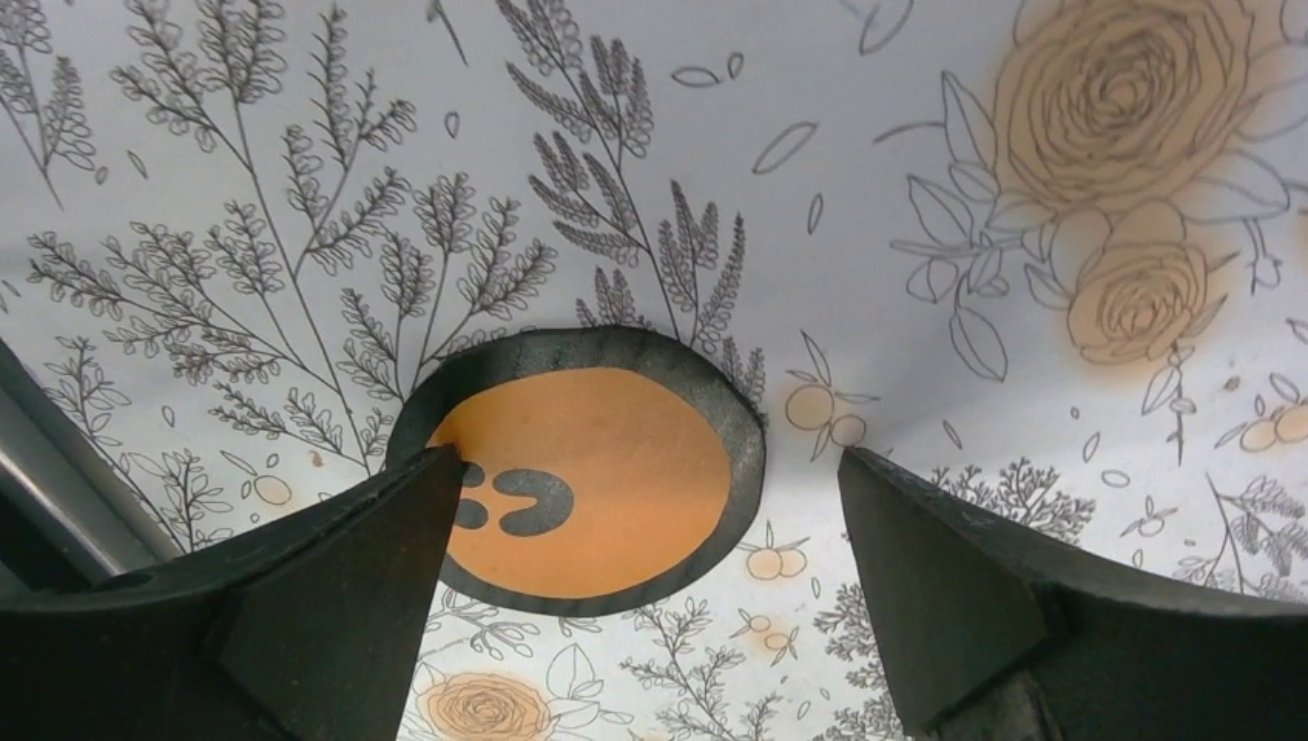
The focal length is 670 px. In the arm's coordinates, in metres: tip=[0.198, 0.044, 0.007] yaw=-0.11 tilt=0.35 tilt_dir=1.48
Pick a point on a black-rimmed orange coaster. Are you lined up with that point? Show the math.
Black-rimmed orange coaster: pixel (602, 428)
Going straight down, the gripper lands at: (647, 458)
Error right in the picture: about -0.010 m
Error up in the picture: about 0.007 m
Picture right, in the arm's axes = (cos(yaw), sin(yaw)) = (cos(-0.11), sin(-0.11)) = (0.994, -0.110)
Picture up, in the arm's axes = (-sin(yaw), cos(yaw)) = (0.110, 0.994)
Move = error right * picture right + error up * picture up = -0.010 * (0.994, -0.110) + 0.007 * (0.110, 0.994) = (-0.009, 0.008) m
Goal = tip + move = (0.198, 0.044) + (-0.009, 0.008) = (0.189, 0.052) m
Distance to move = sqrt((-0.009)^2 + 0.008^2) = 0.012 m
Lined up (within 0.02 m)? 0.012 < 0.02, so yes
